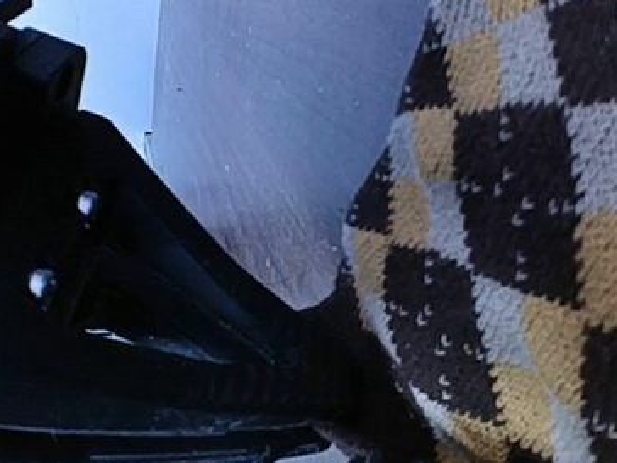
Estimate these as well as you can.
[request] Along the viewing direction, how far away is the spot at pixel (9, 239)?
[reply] 8.6 centimeters.
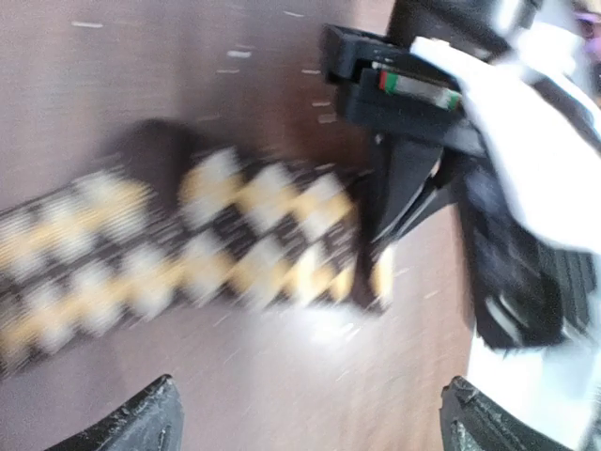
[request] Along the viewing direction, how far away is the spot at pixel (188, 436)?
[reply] 16.0 centimeters.
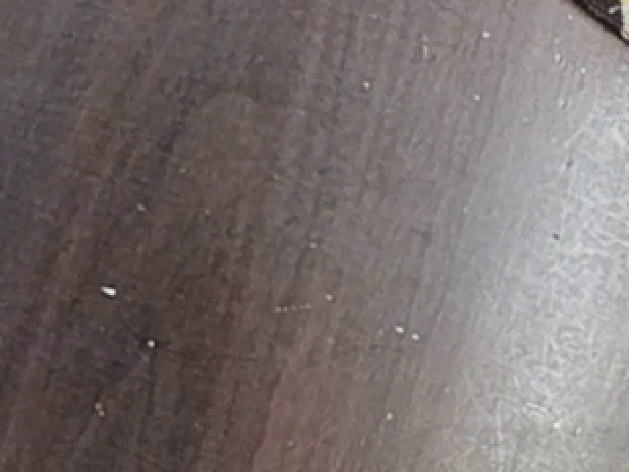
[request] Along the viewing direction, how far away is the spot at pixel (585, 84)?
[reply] 22.1 centimeters.
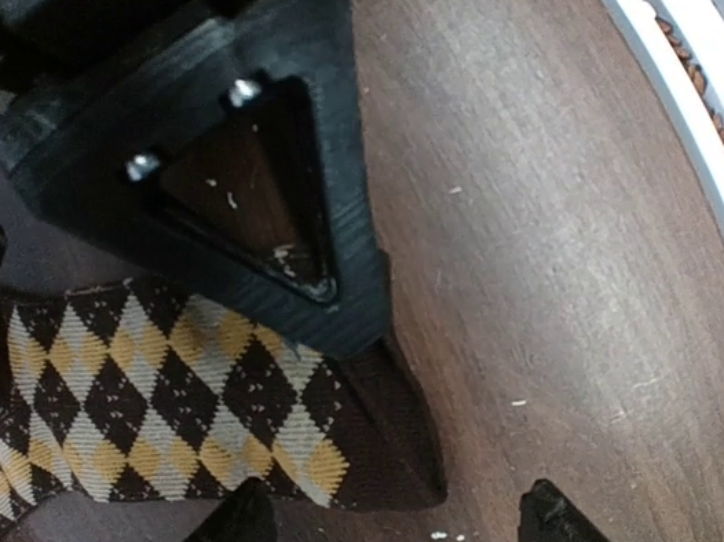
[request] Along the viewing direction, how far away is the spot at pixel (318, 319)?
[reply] 10.0 centimeters.
